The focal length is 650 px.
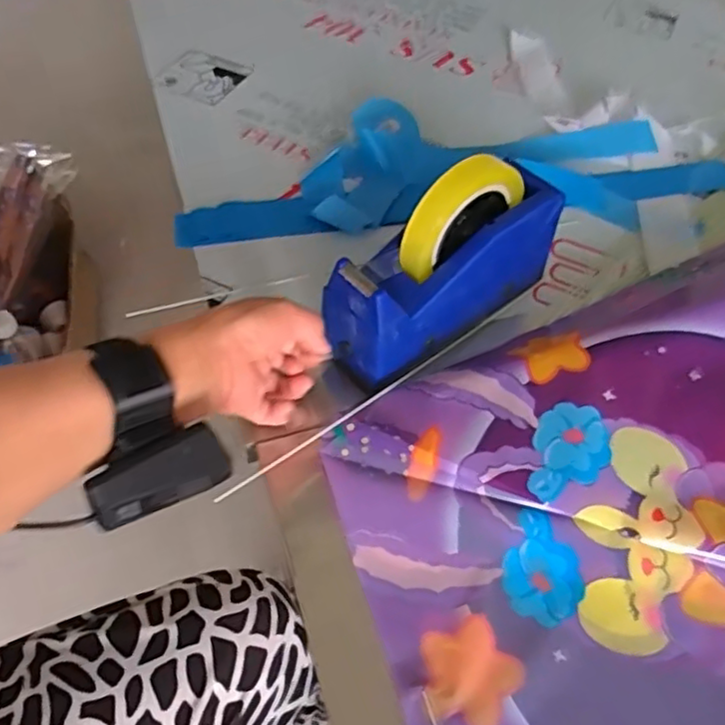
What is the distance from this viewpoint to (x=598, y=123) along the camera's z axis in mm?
706

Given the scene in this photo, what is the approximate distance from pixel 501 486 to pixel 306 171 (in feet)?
1.28

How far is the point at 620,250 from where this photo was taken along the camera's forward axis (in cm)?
60.6

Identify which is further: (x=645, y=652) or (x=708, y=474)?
(x=708, y=474)

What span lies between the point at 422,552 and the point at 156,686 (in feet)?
0.58

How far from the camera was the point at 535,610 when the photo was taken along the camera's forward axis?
40.8cm

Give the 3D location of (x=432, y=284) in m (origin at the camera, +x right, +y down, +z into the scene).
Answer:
(0.052, -0.058, 0.478)

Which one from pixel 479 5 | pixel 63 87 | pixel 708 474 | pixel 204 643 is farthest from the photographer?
pixel 63 87

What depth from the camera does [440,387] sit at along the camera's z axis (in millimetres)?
472

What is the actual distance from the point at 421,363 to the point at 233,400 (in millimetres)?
161

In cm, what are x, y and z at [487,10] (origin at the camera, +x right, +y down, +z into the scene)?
(16.3, -45.9, 84.4)

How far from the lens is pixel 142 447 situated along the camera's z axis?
0.33 m

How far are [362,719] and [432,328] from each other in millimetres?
456

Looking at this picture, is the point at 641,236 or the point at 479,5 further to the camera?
the point at 479,5

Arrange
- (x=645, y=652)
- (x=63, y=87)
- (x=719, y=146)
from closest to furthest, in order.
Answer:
(x=645, y=652), (x=719, y=146), (x=63, y=87)

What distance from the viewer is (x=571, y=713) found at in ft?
1.23

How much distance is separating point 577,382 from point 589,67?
1.723 ft

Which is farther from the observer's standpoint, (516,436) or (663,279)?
(663,279)

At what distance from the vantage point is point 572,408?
45.6 centimetres

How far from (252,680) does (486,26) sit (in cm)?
79.6

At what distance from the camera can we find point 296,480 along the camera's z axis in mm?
567

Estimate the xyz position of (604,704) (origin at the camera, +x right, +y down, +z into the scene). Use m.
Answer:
(0.142, 0.201, 0.381)

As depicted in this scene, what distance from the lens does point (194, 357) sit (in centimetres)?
36.1
